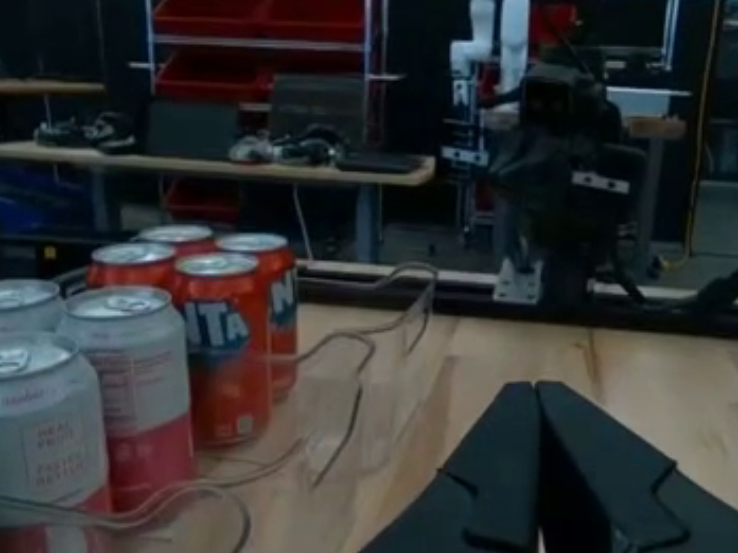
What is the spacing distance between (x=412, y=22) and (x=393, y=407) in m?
3.57

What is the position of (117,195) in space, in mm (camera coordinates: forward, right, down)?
(3450, -1168, -378)

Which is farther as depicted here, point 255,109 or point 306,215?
point 255,109

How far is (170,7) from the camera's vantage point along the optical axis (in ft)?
13.04

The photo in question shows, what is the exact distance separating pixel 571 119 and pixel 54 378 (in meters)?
0.44

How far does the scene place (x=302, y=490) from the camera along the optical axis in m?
0.44

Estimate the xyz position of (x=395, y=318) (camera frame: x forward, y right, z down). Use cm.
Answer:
(75.9, 3.2, 4.7)

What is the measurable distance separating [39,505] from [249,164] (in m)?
2.75

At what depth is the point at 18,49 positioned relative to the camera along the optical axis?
14.275 ft

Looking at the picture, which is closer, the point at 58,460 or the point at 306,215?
the point at 58,460

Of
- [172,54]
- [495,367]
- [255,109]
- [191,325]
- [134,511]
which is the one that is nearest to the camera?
[134,511]

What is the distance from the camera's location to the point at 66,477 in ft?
1.07

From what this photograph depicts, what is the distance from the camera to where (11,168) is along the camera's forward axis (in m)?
3.45

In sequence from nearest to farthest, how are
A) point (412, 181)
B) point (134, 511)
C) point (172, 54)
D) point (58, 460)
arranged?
point (58, 460) < point (134, 511) < point (412, 181) < point (172, 54)

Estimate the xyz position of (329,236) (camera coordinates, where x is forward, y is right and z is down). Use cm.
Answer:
(315.5, -16.3, -17.9)

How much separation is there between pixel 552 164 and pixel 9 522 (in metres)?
0.43

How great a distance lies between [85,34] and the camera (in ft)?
14.05

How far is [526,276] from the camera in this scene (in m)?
0.79

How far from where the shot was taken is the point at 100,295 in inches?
16.54

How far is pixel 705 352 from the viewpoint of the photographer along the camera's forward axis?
0.66m

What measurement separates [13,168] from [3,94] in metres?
0.45

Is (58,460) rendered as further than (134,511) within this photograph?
No

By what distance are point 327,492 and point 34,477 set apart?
0.17 m
